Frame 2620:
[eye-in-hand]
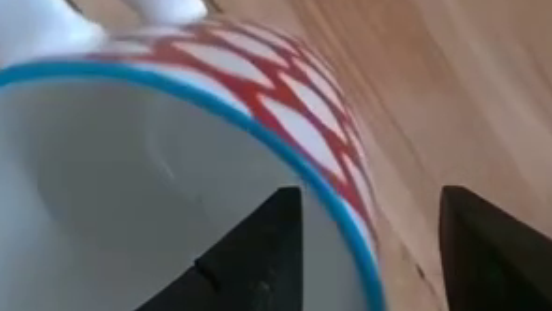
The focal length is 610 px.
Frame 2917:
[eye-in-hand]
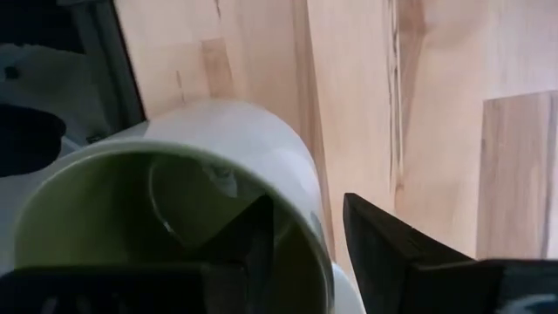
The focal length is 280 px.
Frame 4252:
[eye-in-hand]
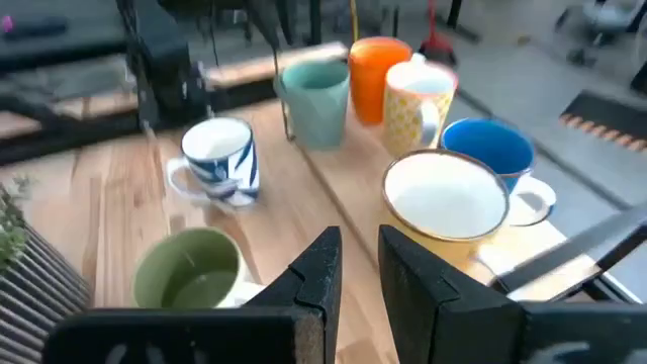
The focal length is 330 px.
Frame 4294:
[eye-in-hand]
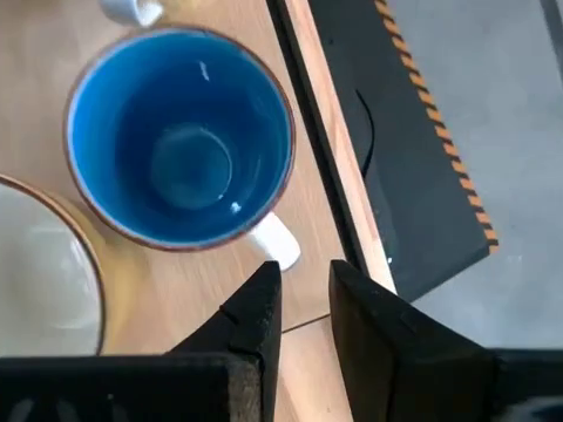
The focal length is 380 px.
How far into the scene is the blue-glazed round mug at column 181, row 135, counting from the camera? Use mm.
around 231 millimeters
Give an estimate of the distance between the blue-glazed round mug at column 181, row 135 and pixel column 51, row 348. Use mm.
around 150 millimeters
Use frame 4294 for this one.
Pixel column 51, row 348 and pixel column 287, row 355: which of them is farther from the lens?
pixel column 287, row 355
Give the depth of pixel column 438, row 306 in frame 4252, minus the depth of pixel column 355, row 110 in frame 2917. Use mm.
-92 millimeters
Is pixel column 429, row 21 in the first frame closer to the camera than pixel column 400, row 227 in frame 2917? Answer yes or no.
no
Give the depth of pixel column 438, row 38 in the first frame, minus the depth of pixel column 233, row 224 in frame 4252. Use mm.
-260 millimeters
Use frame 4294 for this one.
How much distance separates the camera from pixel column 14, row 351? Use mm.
around 204 millimeters
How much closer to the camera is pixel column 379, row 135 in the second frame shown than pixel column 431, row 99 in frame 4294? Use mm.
1086 millimeters
